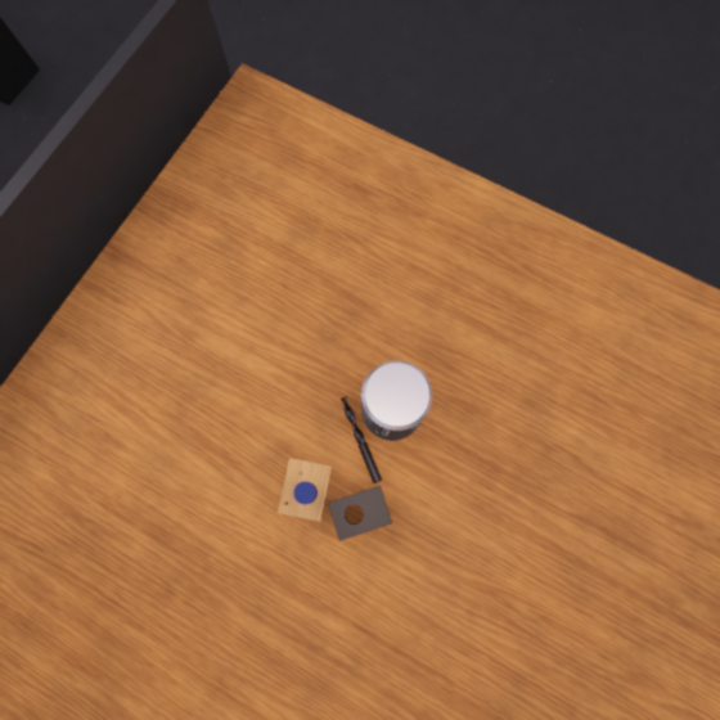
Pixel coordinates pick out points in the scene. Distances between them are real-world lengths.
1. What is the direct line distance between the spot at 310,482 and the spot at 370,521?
8 cm.
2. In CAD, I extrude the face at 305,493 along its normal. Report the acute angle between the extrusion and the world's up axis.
0 deg.
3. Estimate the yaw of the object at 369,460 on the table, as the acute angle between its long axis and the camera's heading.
21 deg.
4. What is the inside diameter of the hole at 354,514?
2 cm.
